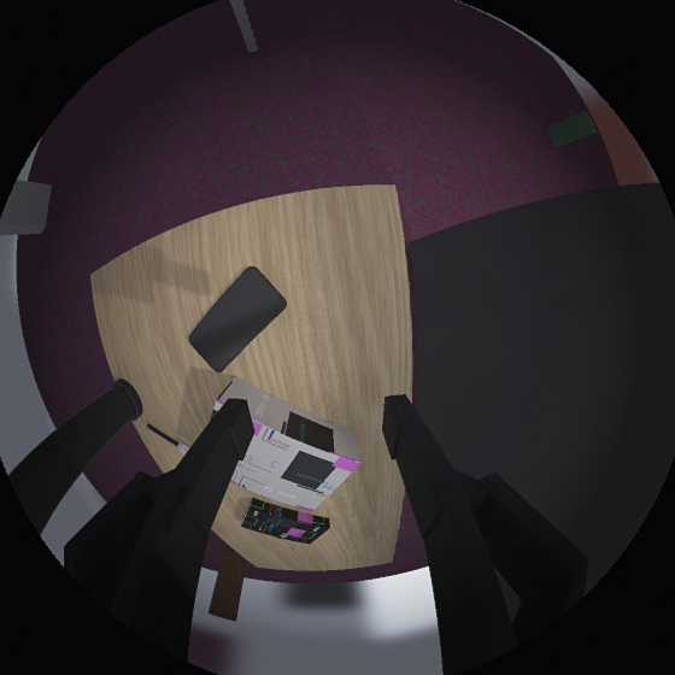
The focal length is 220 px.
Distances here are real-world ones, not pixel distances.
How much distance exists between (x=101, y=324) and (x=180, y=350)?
8.88 inches

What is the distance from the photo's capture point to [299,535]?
15.28 inches

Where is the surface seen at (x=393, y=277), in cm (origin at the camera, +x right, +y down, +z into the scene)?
(7.2, -7.7, 27.4)

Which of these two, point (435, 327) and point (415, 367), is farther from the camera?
point (415, 367)

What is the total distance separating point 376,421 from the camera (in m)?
0.33

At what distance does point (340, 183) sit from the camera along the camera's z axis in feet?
2.70

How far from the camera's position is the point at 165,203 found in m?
0.77

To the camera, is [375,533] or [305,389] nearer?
[305,389]

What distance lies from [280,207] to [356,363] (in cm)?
23.0

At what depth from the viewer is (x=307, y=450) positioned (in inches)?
9.99

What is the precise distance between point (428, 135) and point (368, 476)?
4.696 feet

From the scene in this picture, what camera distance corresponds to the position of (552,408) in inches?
10.61

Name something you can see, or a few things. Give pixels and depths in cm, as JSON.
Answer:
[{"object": "screwdriver", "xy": [181, 444], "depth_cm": 31.6}, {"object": "book", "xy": [283, 522], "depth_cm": 36.6}, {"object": "phone", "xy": [236, 318], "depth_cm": 26.9}, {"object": "box", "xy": [291, 450], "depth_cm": 25.3}]

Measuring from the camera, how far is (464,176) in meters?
0.81

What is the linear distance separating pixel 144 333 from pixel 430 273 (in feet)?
2.86

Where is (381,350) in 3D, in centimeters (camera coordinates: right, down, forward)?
(6.0, 1.7, 29.9)

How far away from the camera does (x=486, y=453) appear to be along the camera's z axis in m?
0.49

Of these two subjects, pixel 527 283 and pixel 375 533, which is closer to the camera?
pixel 527 283
